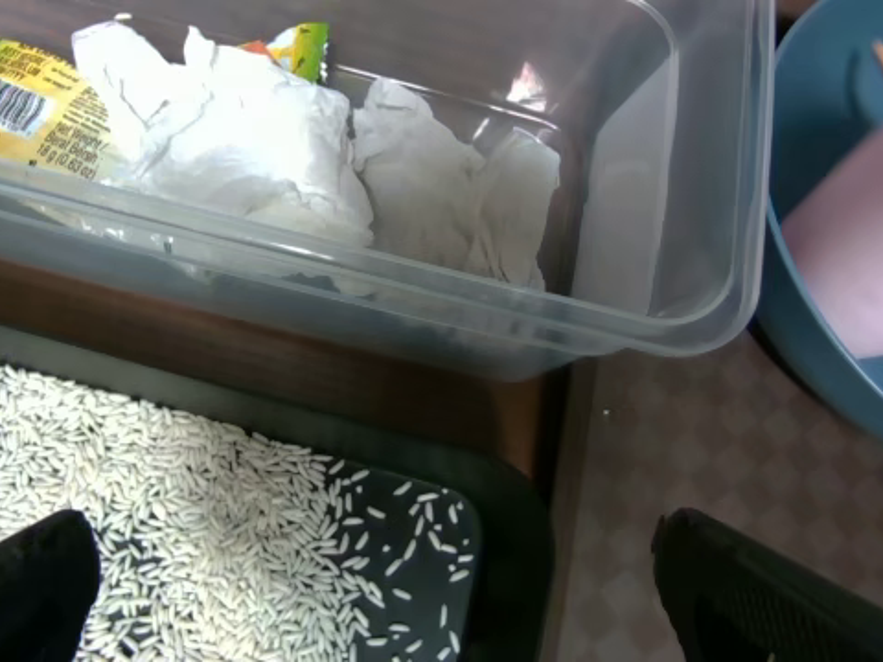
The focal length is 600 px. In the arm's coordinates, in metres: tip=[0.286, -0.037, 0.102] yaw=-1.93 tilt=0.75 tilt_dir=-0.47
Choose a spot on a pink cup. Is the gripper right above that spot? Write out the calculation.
Pink cup: at (871, 230)
Going straight down, the gripper lands at: (335, 525)
Error right in the image ≈ 0.155 m
Error up in the image ≈ 0.086 m
Image right, in the arm's axes = (cos(yaw), sin(yaw)) = (cos(-1.93), sin(-1.93)) = (-0.352, -0.936)
Image up, in the arm's axes = (-sin(yaw), cos(yaw)) = (0.936, -0.352)
Move = error right × image right + error up × image up = 0.155 × (-0.352, -0.936) + 0.086 × (0.936, -0.352) = (0.026, -0.175) m
Target = tip + move = (0.286, -0.037) + (0.026, -0.175) = (0.312, -0.212) m
Distance to move = √(0.026² + (-0.175)²) = 0.177 m
Lined up (within 0.02 m)? 0.177 ≥ 0.02, so no
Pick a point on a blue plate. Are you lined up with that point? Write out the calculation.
Blue plate: at (814, 70)
Going straight down, the gripper lands at: (335, 525)
Error right in the image ≈ 0.187 m
Error up in the image ≈ 0.177 m
Image right, in the arm's axes = (cos(yaw), sin(yaw)) = (cos(-1.93), sin(-1.93)) = (-0.352, -0.936)
Image up, in the arm's axes = (-sin(yaw), cos(yaw)) = (0.936, -0.352)
Move = error right × image right + error up × image up = 0.187 × (-0.352, -0.936) + 0.177 × (0.936, -0.352) = (0.100, -0.237) m
Target = tip + move = (0.286, -0.037) + (0.100, -0.237) = (0.386, -0.274) m
Distance to move = √(0.100² + (-0.237)²) = 0.257 m
Lined up (within 0.02 m)? 0.257 ≥ 0.02, so no
